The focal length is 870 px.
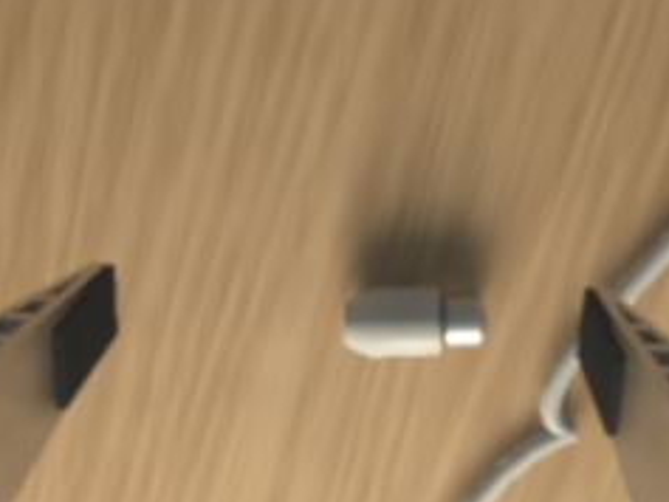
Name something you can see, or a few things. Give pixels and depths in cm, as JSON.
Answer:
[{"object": "plug", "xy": [413, 320], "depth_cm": 25.3}]

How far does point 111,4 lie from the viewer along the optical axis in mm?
246

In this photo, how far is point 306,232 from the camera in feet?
0.873

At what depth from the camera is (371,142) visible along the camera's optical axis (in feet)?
0.832

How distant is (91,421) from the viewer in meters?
0.298

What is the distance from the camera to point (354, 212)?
262 millimetres

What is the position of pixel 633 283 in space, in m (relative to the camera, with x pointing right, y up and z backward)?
(0.089, -0.010, -0.255)

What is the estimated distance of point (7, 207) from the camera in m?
0.273

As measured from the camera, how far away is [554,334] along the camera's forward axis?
27.0 cm

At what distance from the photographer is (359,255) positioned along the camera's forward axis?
0.876ft
